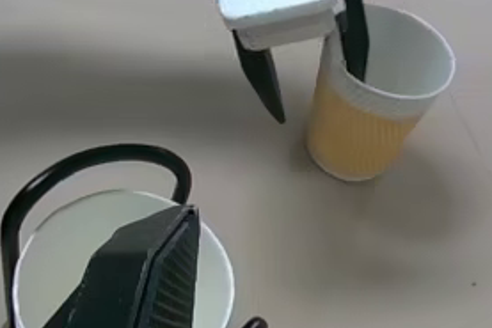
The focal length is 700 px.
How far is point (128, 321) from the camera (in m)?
0.070
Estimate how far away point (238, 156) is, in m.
0.406
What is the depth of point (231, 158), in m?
0.404
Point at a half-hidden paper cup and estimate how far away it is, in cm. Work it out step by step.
Pixel: (363, 123)
Opposite edges: (316, 163), (418, 18)
Size in the image = sqrt((418 - 316)^2 + (163 - 18)^2) = 177 px
Physical size ≈ 10.0 cm
Distance = focal length * physical size / size in the image = 700 * 10.0 / 177 = 39.5 cm
